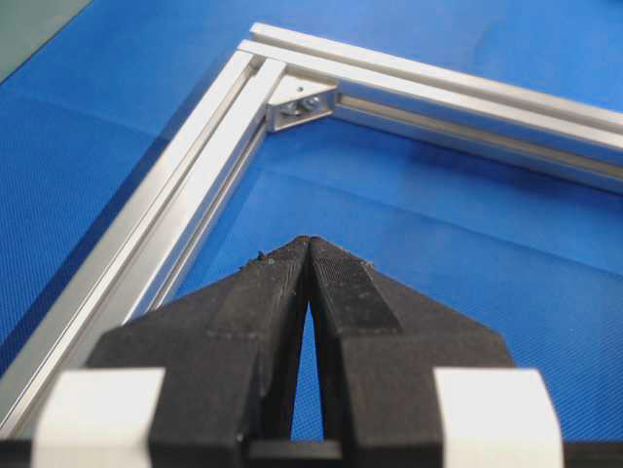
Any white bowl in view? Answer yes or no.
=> no
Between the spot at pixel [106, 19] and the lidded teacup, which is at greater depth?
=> This image doesn't seem to have a lidded teacup in it.
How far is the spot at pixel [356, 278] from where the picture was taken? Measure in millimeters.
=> The spot at pixel [356, 278] sits 108 millimetres from the camera.
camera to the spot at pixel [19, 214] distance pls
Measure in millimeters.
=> The range from the camera to the spot at pixel [19, 214] is 290 millimetres.
